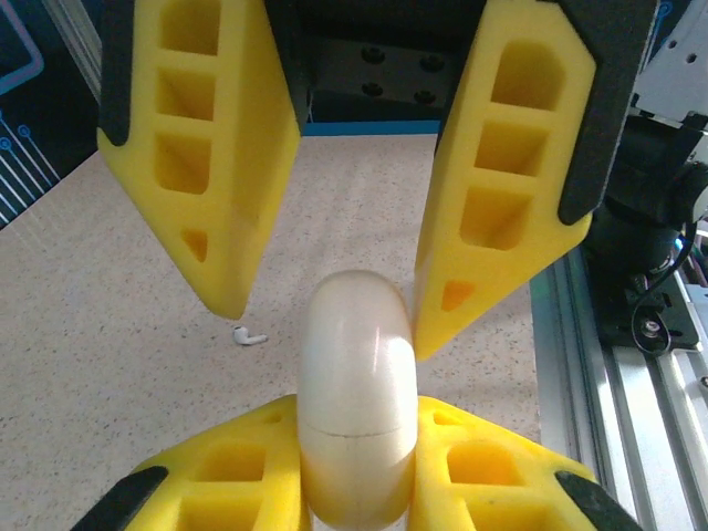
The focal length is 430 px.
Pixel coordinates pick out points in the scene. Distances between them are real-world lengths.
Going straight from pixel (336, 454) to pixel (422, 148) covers 583 mm.
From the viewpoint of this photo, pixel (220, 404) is 359 mm away.
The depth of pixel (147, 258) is 515 mm.
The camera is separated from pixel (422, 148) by 605 mm.
